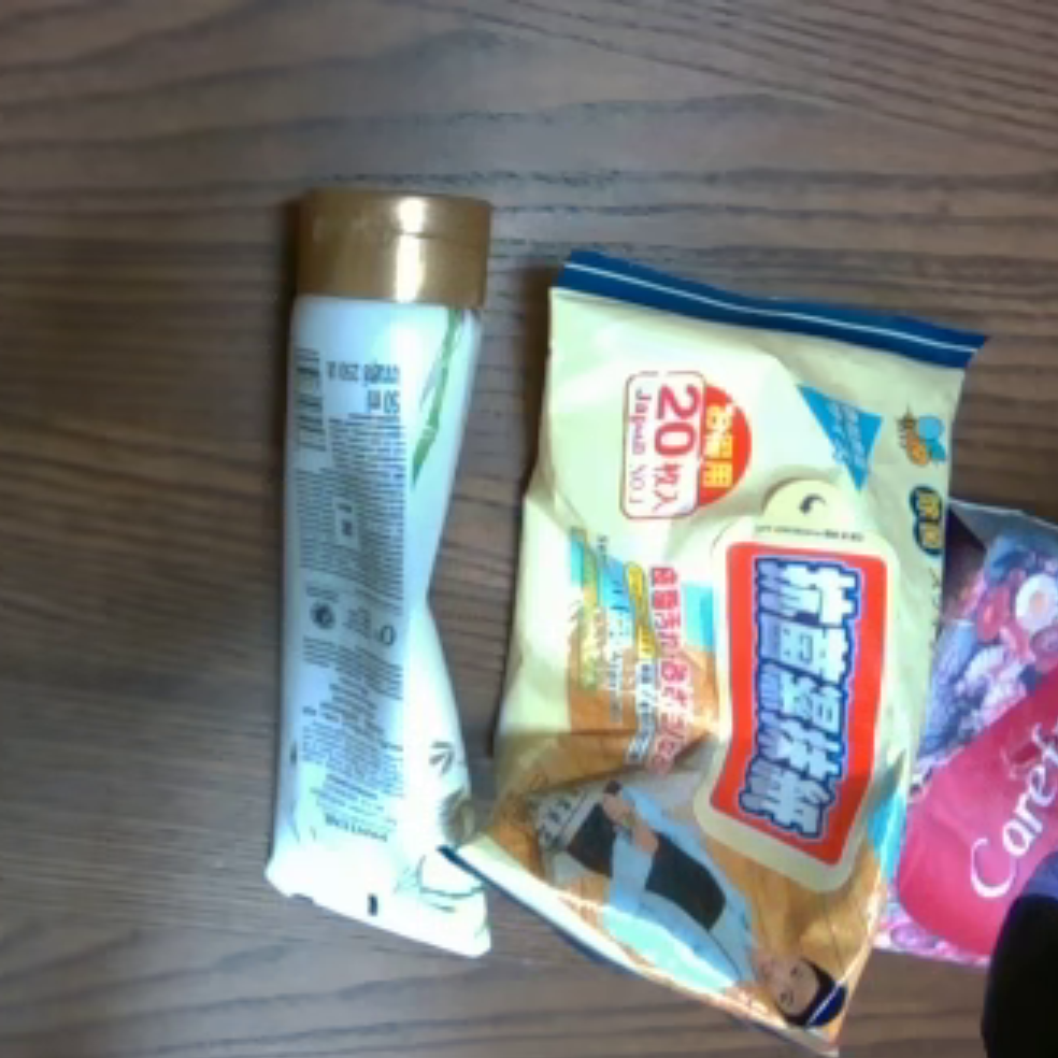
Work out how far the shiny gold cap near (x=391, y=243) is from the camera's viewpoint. 24.5 centimetres.
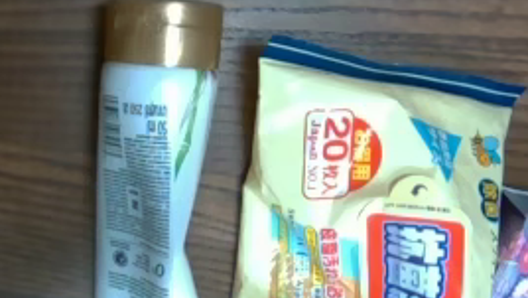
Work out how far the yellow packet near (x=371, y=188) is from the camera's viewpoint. 27.7 centimetres.
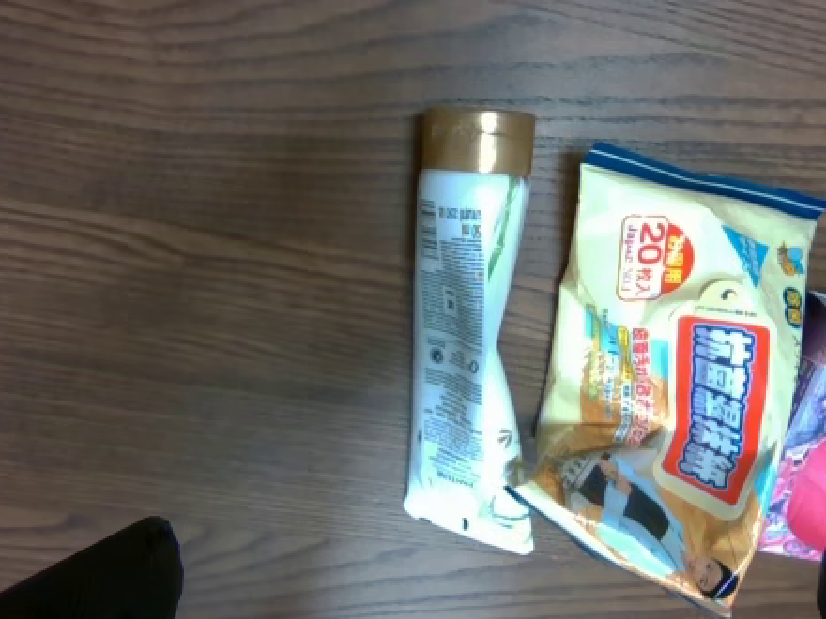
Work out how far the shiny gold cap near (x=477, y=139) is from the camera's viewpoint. 24.4 centimetres.
